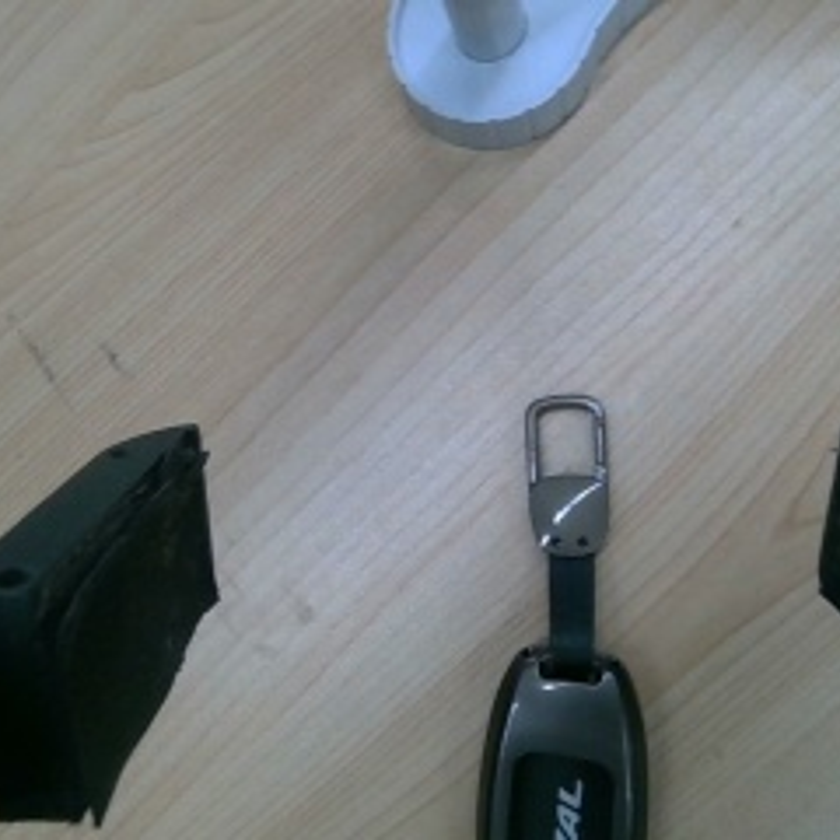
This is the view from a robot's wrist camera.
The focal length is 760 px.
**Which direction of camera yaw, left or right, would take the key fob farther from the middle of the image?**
left

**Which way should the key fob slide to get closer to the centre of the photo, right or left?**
left

